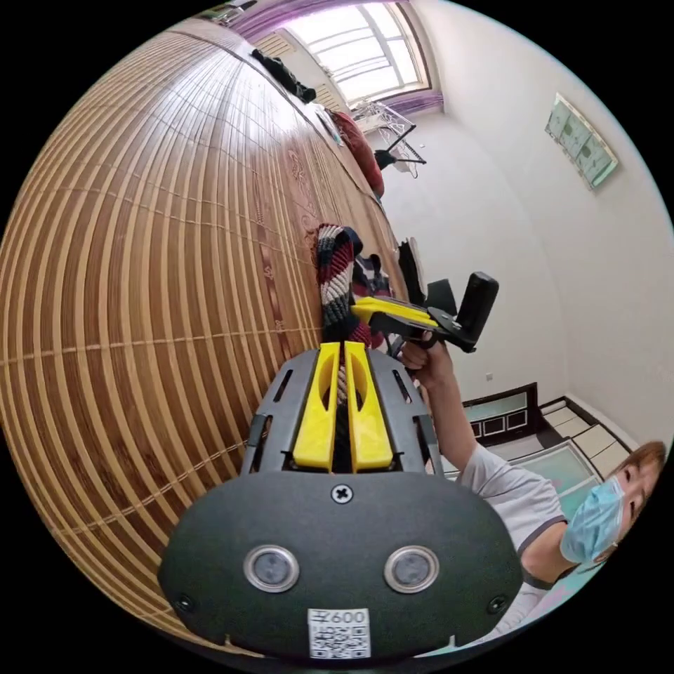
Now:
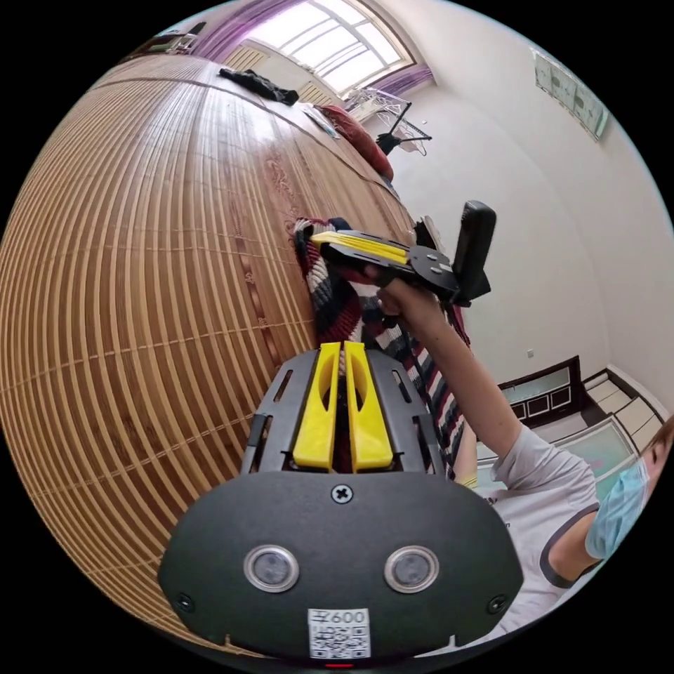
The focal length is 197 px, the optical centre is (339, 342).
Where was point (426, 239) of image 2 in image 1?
[408, 259]
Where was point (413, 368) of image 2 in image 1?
hidden
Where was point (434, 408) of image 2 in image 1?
hidden
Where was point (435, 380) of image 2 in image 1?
hidden
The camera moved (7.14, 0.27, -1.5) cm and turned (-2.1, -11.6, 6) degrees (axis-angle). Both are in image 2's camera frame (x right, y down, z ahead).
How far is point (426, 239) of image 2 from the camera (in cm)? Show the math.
Match in image 1: (408, 259)
Lens distortion: too large to triangulate
Depth ≈ 105.2 cm
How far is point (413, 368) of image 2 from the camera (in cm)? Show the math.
Match in image 1: hidden, so can't triangulate
Depth ≈ 54.9 cm
